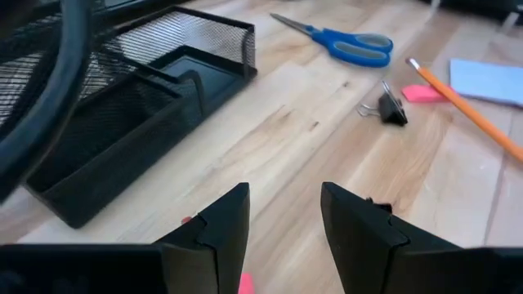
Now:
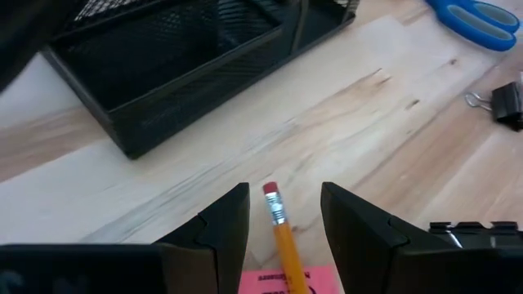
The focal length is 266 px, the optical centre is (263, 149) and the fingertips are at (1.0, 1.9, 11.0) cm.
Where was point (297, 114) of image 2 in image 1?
[215, 159]
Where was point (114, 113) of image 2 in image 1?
[50, 193]
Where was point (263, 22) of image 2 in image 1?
[170, 97]
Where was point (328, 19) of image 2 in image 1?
[235, 77]
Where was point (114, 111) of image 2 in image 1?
[50, 191]
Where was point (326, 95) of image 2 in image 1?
[239, 137]
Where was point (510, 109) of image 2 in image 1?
[389, 110]
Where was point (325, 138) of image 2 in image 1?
[240, 172]
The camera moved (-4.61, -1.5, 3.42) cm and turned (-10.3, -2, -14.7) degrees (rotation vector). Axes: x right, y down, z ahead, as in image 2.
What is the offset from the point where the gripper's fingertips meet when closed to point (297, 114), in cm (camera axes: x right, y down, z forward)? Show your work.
In image 1: (215, 159)
Lens distortion: small
Without the rotation = (215, 159) rotated by (10.3, 2, 14.7) degrees = (229, 100)
Disparity in x = 229 - 297 = -68 px
Pixels from centre = 229 - 263 = -34 px
Depth = (focal length × move right - pixels from centre × move ahead) / disparity = (266 × (-4.61) - (-34) × 3.42) / (-68) = (-1226.26 - (-116.28)) / (-68) = -1109.98 / (-68) = 16.3 cm
Right of the camera = (x - centre x) × depth / focal length = (297 - 263) × 16.3 / 266 = 2.1 cm
Down from the camera = (y - centre y) × depth / focal length = (114 - 149) × 16.3 / 266 = -2.1 cm
Offset = (right, down, depth) - fingertips = (2.1, -2.1, 16.3) - (1.0, 1.9, 11.0) = (1.1, -4.0, 5.3) cm
Is that point where the fingertips would close? no
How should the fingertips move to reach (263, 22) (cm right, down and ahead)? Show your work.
In image 1: (170, 97)
Lens distortion: small
Without the rotation = (170, 97) rotated by (10.3, 2, 14.7) degrees = (198, 24)
Disparity in x = 198 - 263 = -65 px
Pixels from centre = 198 - 263 = -65 px
Depth = (focal length × move right - pixels from centre × move ahead) / disparity = (266 × (-4.61) - (-65) × 3.42) / (-65) = (-1226.26 - (-222.3)) / (-65) = -1003.96 / (-65) = 15.4 cm
Right of the camera = (x - centre x) × depth / focal length = (263 - 263) × 15.4 / 266 = 0.0 cm
Down from the camera = (y - centre y) × depth / focal length = (22 - 149) × 15.4 / 266 = -7.4 cm
Offset = (right, down, depth) - fingertips = (0.0, -7.4, 15.4) - (1.0, 1.9, 11.0) = (-1.0, -9.3, 4.4) cm
Is that point where the fingertips would close? no
